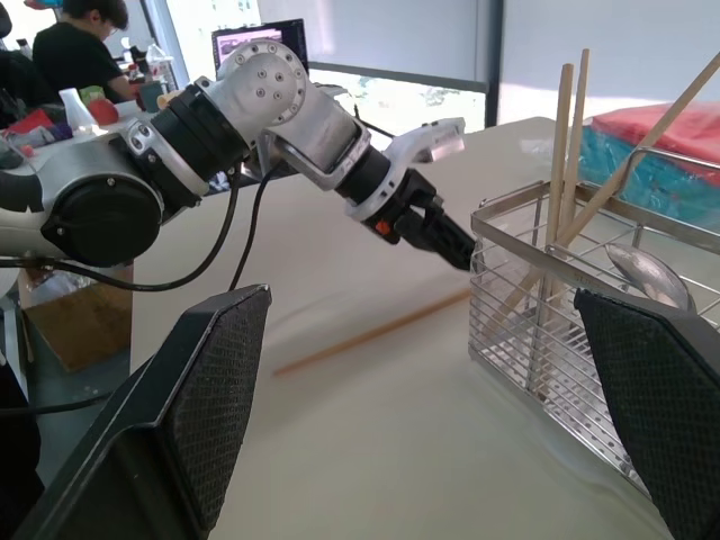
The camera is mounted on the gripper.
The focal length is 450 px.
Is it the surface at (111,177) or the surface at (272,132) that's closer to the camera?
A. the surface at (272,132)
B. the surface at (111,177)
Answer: B
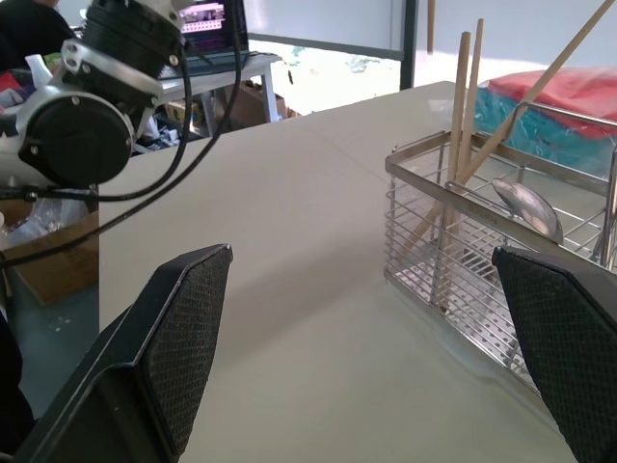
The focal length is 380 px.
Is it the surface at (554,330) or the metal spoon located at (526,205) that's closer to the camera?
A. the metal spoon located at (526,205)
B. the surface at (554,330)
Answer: B
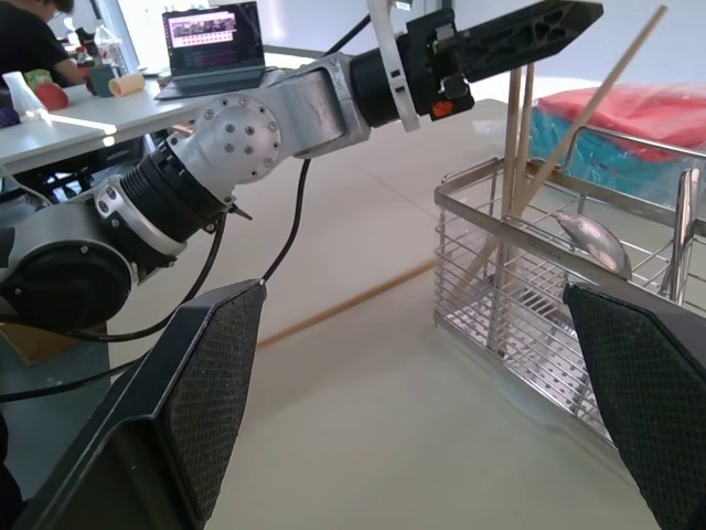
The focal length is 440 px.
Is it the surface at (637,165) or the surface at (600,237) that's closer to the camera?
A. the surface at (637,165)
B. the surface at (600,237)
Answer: B
